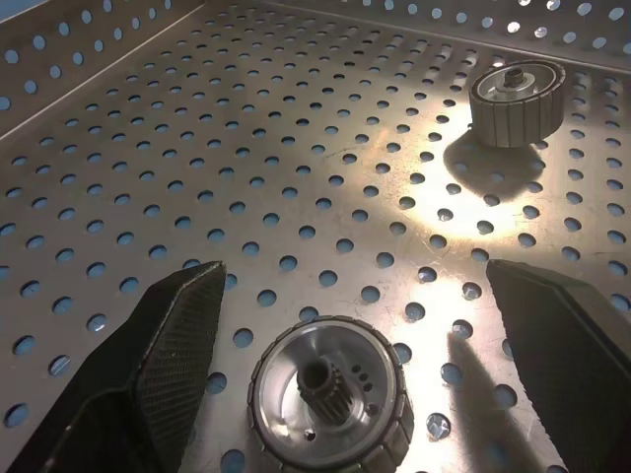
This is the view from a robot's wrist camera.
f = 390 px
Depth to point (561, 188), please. 155 mm.
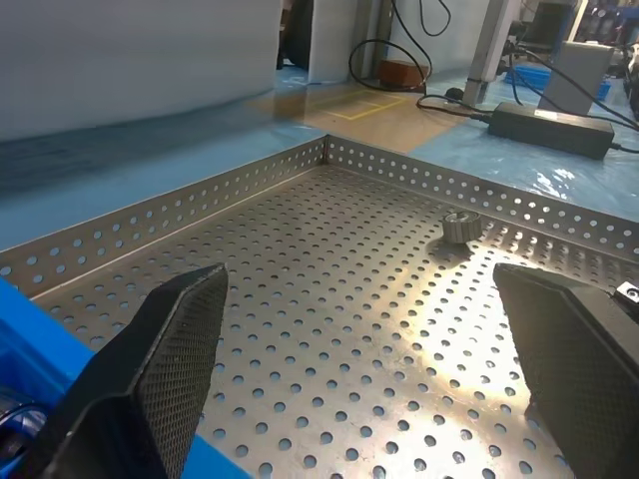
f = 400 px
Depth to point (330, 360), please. 244 mm.
